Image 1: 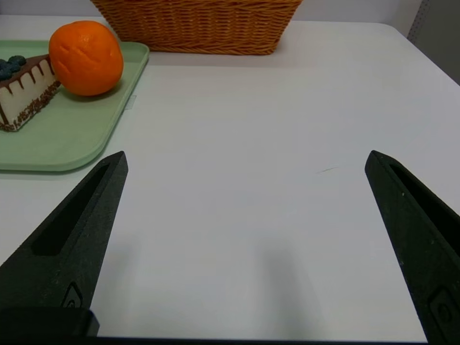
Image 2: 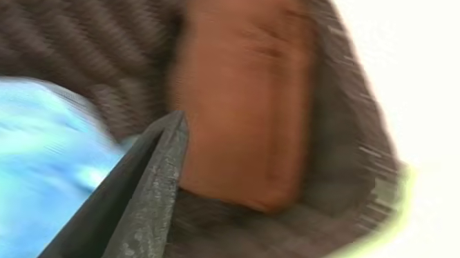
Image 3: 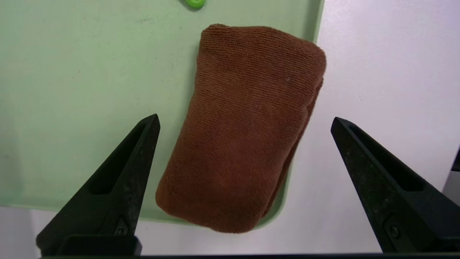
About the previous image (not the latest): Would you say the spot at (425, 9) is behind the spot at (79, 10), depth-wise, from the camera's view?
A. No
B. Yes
B

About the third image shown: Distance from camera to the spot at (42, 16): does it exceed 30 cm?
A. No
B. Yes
A

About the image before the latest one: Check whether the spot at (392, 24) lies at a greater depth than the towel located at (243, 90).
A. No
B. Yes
B

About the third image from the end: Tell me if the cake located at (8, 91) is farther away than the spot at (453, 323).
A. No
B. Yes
B

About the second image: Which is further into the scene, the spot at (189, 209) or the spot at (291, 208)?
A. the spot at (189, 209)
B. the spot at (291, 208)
A

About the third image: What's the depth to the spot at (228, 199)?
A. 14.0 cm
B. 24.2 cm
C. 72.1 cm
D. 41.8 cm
A

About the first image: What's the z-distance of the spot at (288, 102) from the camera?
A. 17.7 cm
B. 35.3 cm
B

